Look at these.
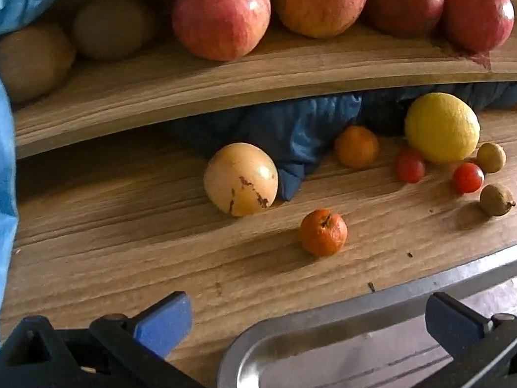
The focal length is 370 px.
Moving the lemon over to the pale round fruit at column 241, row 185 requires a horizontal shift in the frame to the left.
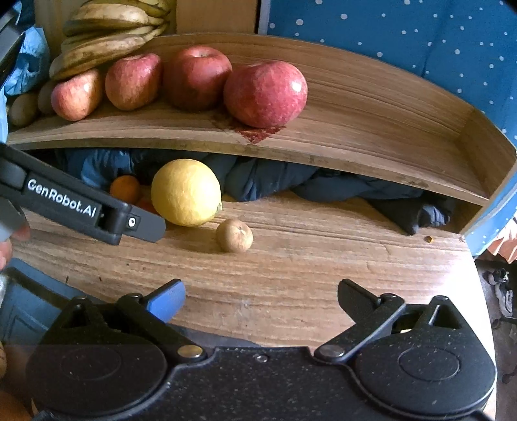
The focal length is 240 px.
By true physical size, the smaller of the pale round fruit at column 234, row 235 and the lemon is the pale round fruit.
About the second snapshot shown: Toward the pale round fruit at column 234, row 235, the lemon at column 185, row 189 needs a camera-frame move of 1.4 in to the right, 1.4 in down and 0.2 in forward.
